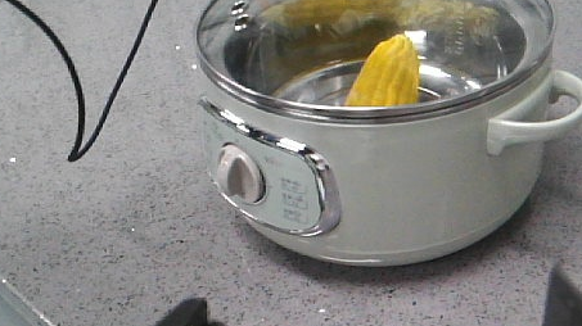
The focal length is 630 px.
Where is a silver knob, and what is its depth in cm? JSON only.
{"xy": [238, 175], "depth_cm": 38.2}
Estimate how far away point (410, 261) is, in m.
0.408
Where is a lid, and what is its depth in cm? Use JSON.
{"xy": [287, 36], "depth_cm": 50.5}
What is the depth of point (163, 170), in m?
0.532
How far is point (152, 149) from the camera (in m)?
0.555
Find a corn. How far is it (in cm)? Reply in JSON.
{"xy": [387, 81], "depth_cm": 44.7}
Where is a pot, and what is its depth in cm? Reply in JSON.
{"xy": [375, 186], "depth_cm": 36.3}
